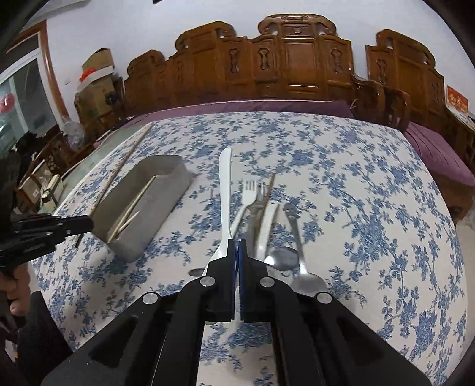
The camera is 0.208 metres above the tabletop.
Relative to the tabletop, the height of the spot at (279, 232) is 0.000 metres.
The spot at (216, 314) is 0.132 metres above the tabletop.
